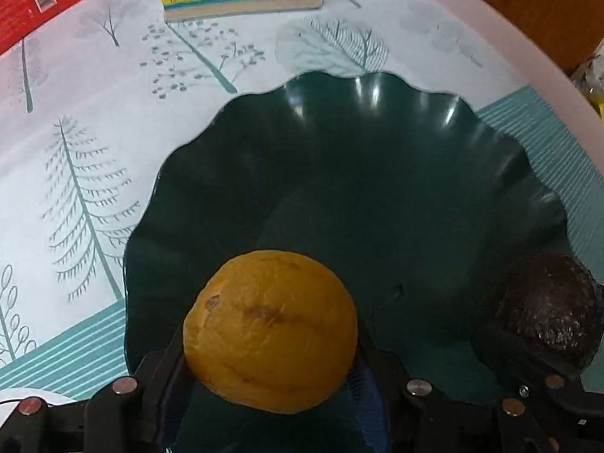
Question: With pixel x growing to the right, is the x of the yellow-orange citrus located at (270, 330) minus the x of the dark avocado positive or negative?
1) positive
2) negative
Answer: 2)

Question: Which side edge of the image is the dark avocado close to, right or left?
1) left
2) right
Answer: 2)

